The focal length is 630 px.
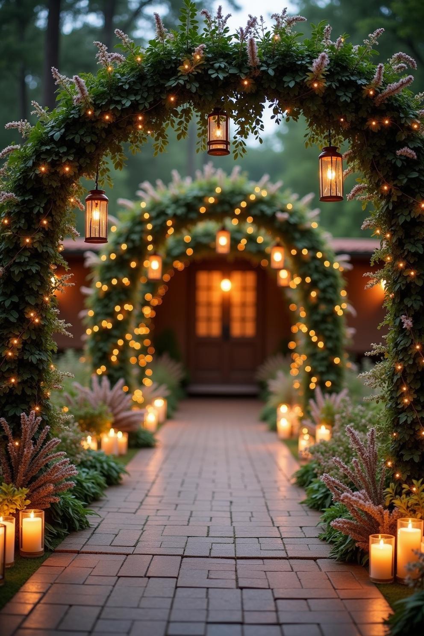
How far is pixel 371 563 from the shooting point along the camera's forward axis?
4141 millimetres

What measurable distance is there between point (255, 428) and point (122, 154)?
6773 mm

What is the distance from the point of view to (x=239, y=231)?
12.4 metres

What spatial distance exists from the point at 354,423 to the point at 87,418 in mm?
3157

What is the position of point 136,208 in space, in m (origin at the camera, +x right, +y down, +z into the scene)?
(-1.12, -1.62, 9.27)

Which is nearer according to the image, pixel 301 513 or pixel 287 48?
pixel 287 48

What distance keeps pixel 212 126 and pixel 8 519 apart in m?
3.25

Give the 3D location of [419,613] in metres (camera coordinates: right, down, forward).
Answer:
(1.10, 1.56, 3.30)

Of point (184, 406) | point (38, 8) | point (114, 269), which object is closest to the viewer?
point (114, 269)

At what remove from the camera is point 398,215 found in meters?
4.55

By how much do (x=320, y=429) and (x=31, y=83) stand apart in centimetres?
1778

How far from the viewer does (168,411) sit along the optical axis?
39.2 feet

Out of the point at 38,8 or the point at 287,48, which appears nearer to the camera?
the point at 287,48

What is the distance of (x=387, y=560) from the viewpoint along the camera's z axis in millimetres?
4109

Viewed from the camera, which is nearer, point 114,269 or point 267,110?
point 267,110

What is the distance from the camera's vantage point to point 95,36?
19.4 metres

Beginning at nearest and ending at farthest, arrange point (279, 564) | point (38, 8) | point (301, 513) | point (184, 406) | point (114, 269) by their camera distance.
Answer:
1. point (279, 564)
2. point (301, 513)
3. point (114, 269)
4. point (184, 406)
5. point (38, 8)

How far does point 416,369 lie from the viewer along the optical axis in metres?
4.48

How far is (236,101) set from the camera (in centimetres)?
472

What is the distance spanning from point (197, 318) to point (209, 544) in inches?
417

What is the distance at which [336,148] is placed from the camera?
4.88 metres

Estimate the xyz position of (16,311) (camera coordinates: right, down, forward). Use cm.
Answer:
(-151, -5, 483)

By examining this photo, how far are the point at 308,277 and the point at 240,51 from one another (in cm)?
488
